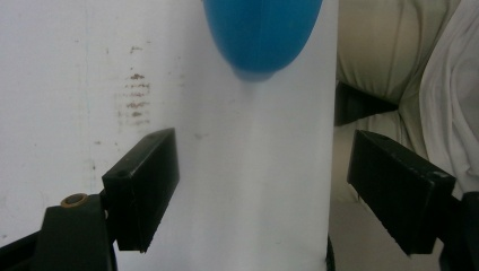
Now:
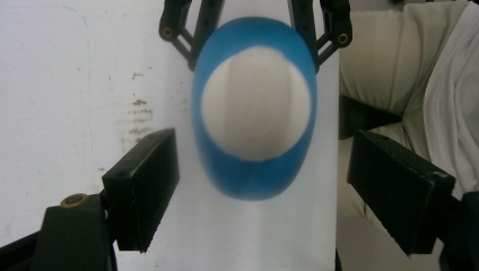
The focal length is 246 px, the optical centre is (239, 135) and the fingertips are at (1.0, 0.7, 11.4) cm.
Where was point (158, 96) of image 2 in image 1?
[156, 71]
